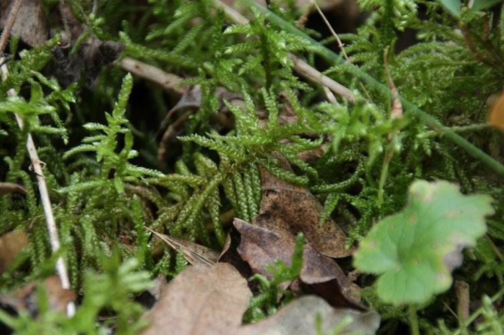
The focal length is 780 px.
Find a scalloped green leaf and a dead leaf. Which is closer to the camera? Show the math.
Scalloped green leaf: pixel (422, 242), depth: about 14.3 cm
Dead leaf: pixel (311, 269), depth: about 16.5 cm
Depths: 14.3 < 16.5
Answer: scalloped green leaf
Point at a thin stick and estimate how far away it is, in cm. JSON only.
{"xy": [153, 75], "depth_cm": 21.6}
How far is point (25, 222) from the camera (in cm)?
16.9
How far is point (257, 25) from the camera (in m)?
0.189
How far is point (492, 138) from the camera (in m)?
0.187
